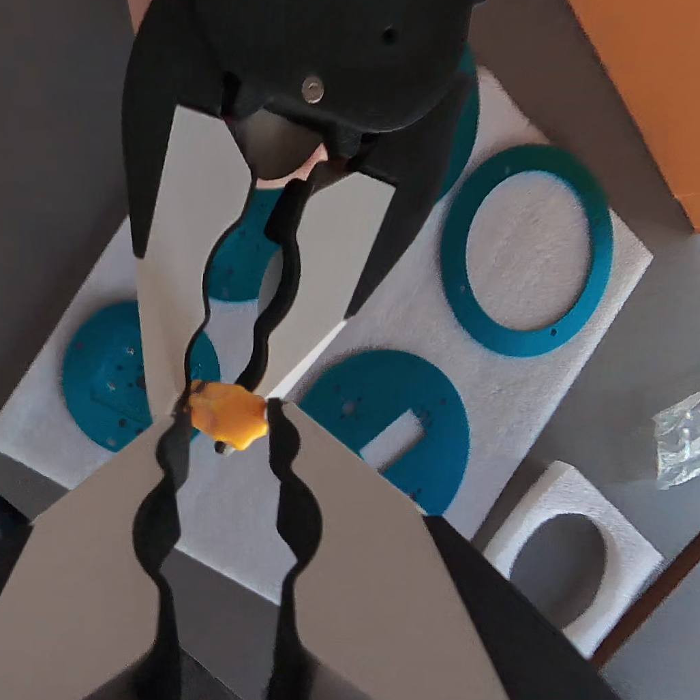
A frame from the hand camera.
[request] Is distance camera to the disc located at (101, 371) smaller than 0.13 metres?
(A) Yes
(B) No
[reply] (B) No
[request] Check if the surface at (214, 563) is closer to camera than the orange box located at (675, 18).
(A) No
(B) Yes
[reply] (B) Yes
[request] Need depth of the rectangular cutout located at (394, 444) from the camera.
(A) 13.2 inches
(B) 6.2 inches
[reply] (A) 13.2 inches
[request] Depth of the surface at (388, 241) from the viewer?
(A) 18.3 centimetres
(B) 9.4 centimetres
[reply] (A) 18.3 centimetres
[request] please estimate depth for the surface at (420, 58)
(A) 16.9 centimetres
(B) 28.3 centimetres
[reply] (A) 16.9 centimetres
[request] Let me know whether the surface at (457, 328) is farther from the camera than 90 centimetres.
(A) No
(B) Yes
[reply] (A) No
